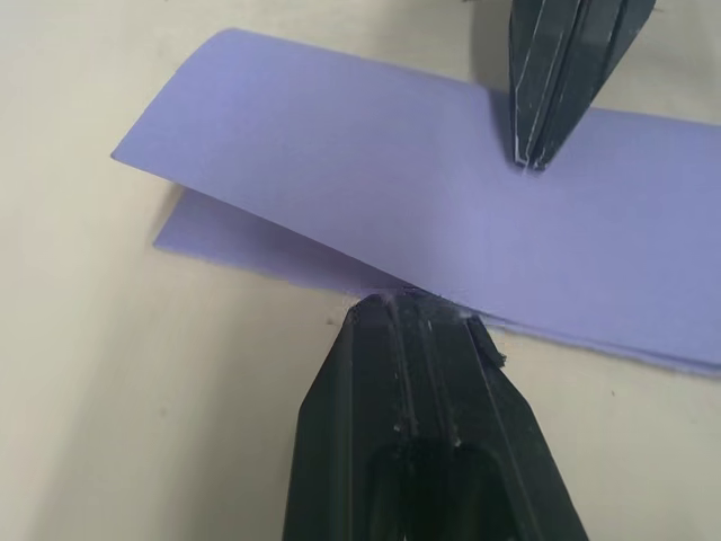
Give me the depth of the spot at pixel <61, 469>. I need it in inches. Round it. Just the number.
3
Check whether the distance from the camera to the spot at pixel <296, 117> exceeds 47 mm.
Yes
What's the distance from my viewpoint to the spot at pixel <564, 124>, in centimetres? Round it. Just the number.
9
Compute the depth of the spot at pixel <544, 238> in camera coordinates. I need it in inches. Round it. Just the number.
4
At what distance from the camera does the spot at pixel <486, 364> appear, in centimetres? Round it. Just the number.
7
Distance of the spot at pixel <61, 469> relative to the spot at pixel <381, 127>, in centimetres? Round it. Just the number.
10
